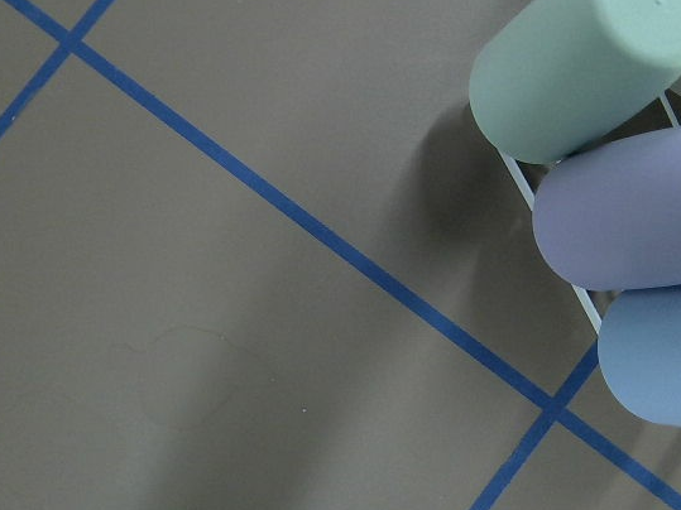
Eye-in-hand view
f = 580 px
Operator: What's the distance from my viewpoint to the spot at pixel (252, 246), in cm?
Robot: 38.0 cm
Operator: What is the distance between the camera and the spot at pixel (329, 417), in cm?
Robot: 36.8 cm
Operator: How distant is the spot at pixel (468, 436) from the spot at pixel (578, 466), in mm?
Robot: 71 mm
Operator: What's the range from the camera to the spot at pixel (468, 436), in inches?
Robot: 14.3 in
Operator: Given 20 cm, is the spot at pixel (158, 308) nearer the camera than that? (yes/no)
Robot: no
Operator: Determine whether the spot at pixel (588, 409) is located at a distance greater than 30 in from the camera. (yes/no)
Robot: no
